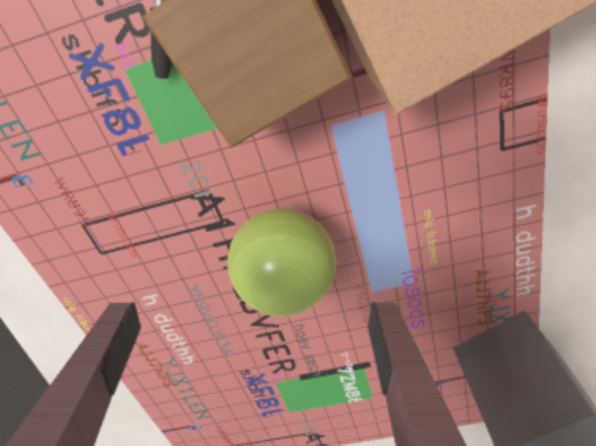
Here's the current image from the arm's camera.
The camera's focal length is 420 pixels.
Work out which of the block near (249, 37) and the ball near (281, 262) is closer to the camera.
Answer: block
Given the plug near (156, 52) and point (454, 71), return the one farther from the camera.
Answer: plug near (156, 52)
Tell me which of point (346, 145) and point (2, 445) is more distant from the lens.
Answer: point (2, 445)
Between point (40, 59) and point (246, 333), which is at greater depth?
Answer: point (246, 333)
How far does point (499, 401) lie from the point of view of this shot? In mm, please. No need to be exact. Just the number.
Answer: 247
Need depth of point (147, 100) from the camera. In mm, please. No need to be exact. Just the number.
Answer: 206
